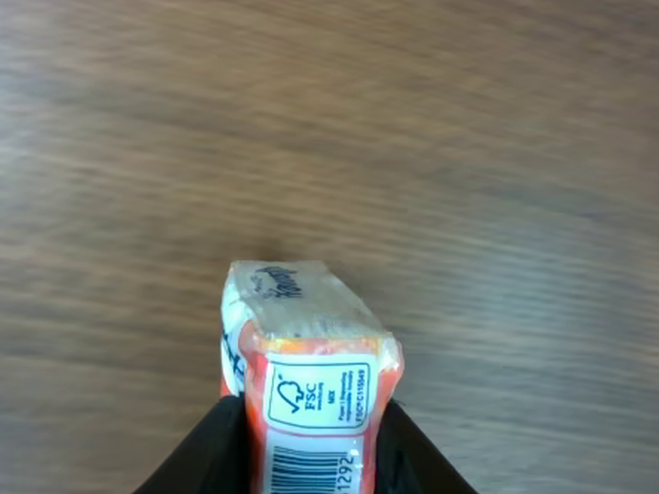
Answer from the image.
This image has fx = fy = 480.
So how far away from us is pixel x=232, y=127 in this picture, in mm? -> 131 mm
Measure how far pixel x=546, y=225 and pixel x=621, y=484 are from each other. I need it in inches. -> 4.0 in
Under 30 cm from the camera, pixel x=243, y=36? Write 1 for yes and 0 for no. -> 1
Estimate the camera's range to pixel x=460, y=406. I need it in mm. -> 158 mm
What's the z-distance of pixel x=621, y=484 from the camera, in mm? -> 177 mm
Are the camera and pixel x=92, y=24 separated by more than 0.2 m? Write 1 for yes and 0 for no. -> 0
